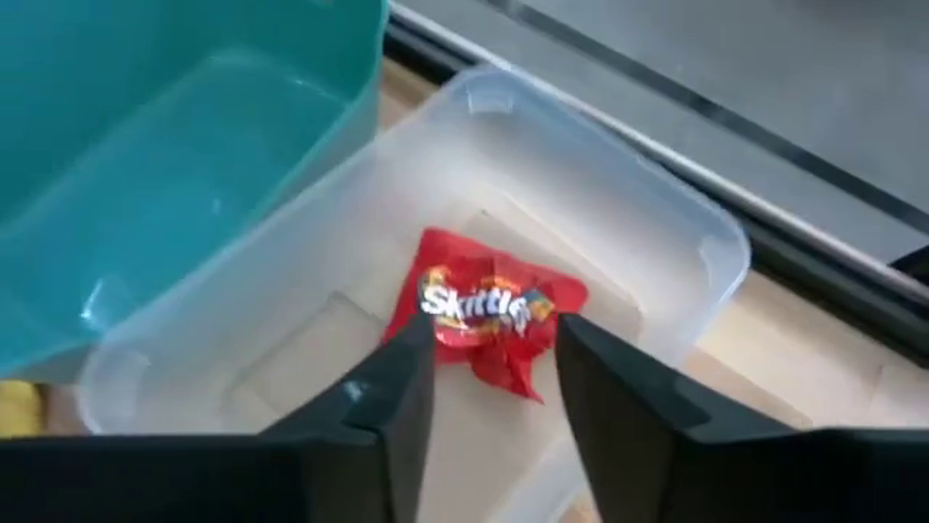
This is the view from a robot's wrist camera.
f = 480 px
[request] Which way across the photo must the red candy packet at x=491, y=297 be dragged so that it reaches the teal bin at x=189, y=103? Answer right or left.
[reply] left
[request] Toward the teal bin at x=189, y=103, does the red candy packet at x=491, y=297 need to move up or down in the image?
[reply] up
